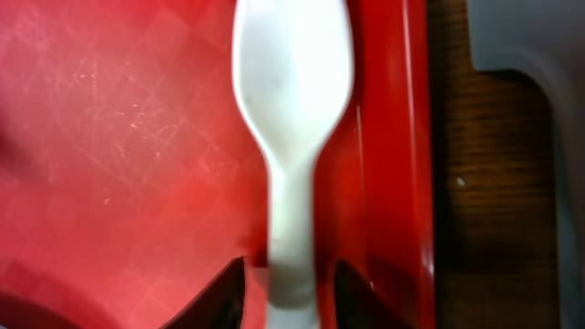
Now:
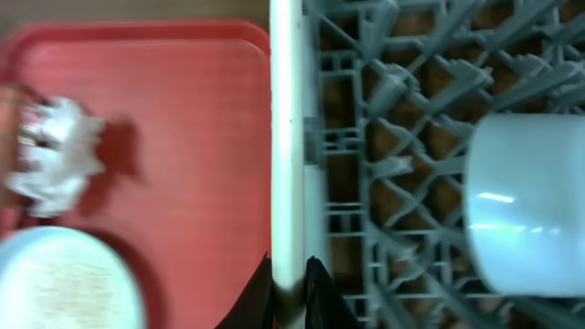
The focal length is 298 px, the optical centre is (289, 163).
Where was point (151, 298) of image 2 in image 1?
out of view
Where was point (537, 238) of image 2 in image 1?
out of view
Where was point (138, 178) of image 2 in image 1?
[7, 155]
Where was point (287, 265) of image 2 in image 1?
moved
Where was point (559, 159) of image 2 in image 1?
out of view
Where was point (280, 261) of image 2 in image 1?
moved
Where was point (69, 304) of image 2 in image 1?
out of view
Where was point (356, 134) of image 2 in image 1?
out of view
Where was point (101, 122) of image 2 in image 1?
out of view
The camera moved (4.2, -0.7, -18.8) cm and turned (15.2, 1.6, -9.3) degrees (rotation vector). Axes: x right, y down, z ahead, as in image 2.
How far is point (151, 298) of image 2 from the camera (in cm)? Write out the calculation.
In image 1: out of view, so can't triangulate
Depth: about 28.0 cm
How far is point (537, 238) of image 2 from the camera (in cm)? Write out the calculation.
In image 1: out of view, so can't triangulate
Depth: about 14.9 cm
